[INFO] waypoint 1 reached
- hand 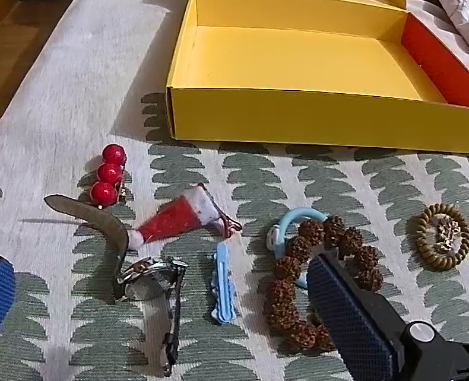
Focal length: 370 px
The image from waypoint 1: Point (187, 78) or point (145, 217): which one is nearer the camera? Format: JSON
{"estimate": "point (145, 217)"}
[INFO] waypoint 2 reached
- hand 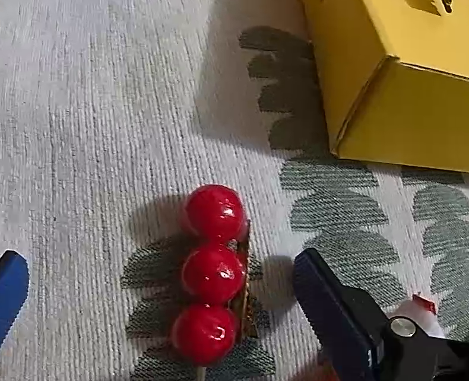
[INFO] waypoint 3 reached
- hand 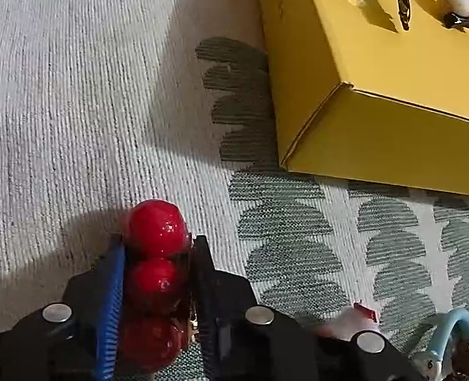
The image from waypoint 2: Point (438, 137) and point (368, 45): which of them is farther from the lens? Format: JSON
{"estimate": "point (438, 137)"}
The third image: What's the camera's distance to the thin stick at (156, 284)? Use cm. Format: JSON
{"estimate_cm": 10.4}
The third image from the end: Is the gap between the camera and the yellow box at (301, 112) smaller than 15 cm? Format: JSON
{"estimate": false}
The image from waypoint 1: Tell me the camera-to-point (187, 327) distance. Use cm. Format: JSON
{"estimate_cm": 22.0}
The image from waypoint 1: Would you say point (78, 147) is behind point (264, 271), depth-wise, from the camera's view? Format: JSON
{"estimate": true}
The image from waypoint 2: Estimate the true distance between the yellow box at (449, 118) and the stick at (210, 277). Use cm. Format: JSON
{"estimate_cm": 10.1}
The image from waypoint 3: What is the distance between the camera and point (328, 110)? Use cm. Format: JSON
{"estimate_cm": 11.8}
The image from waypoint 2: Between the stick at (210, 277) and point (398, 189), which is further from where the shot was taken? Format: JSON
{"estimate": "point (398, 189)"}
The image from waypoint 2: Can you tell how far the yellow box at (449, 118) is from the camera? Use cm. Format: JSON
{"estimate_cm": 11.8}
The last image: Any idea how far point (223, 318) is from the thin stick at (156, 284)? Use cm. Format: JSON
{"estimate_cm": 3.0}
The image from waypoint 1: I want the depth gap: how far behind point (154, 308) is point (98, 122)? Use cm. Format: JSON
{"estimate_cm": 10.0}
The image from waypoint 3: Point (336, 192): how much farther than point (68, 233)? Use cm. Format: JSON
{"estimate_cm": 4.8}
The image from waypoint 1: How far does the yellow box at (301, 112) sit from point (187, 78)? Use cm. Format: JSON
{"estimate_cm": 14.1}
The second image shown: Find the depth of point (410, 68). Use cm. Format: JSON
{"estimate_cm": 9.8}
